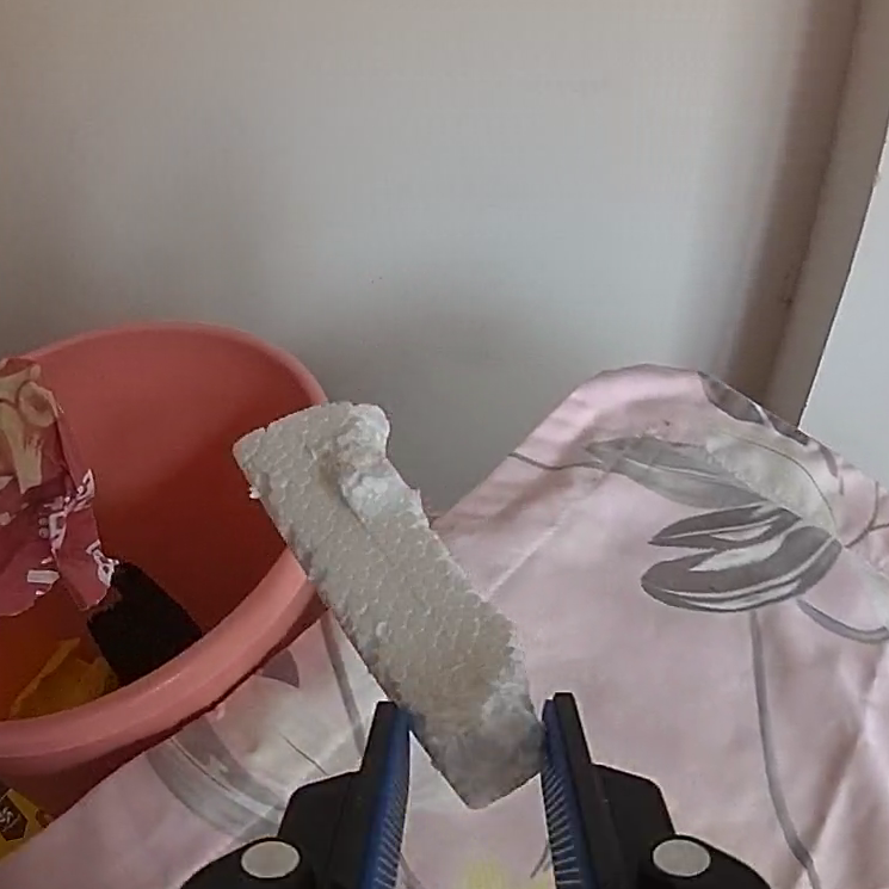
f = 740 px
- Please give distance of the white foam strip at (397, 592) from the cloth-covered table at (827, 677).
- about 179 mm
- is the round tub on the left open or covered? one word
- open
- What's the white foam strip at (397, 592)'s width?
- about 25 mm
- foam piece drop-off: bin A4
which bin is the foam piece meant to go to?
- The foam piece goes to bin A4.
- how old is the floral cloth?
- can't tell from a photo
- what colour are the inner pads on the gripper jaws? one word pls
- blue
